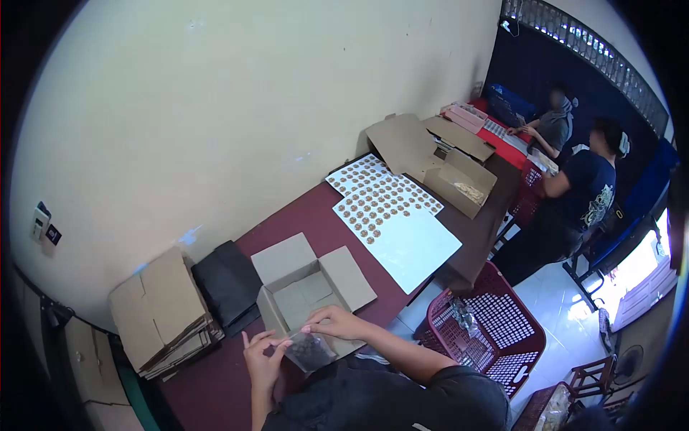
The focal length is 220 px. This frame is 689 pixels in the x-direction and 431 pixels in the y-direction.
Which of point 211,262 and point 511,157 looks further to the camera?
point 511,157

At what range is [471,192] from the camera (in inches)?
38.05

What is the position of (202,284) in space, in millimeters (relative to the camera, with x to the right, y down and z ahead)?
(-547, 247, 667)

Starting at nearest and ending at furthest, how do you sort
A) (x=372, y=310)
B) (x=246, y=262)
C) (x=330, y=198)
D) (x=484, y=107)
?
(x=372, y=310) → (x=246, y=262) → (x=330, y=198) → (x=484, y=107)

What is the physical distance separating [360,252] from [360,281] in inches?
7.22

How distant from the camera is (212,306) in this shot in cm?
61.9

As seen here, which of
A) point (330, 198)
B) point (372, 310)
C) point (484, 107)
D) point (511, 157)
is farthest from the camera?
point (484, 107)

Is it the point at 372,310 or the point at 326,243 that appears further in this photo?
the point at 326,243

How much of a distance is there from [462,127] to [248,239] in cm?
165.2

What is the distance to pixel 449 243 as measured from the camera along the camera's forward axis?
0.805 m

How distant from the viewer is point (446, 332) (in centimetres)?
88.7

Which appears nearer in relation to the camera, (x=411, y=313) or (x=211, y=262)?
(x=211, y=262)

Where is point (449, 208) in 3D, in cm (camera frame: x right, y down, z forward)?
(46.0, -4.9, 92.5)

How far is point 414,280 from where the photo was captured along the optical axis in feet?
2.453

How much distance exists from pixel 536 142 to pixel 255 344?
89.28 inches

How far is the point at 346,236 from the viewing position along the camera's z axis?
867 millimetres

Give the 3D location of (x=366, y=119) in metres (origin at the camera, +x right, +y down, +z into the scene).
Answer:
(0.097, -0.524, 1.077)

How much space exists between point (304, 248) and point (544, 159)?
57.40 inches

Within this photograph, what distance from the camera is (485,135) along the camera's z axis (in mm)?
1452

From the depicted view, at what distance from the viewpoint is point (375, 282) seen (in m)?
0.753

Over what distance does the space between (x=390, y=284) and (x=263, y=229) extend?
0.557 meters

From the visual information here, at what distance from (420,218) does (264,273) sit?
25.10 inches

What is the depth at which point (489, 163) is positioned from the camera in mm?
1209
